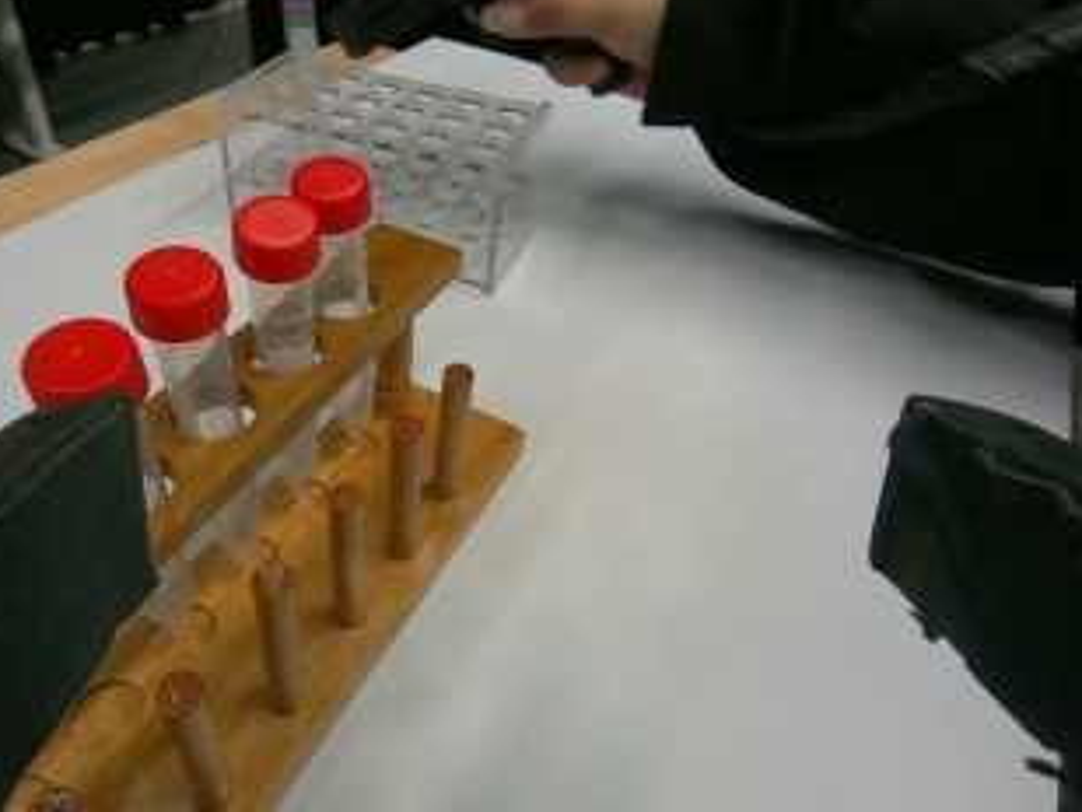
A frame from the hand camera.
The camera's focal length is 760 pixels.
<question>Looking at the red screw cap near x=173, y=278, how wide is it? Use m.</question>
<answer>0.019 m.</answer>
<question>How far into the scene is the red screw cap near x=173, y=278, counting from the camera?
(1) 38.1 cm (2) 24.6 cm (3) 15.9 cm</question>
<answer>(3) 15.9 cm</answer>
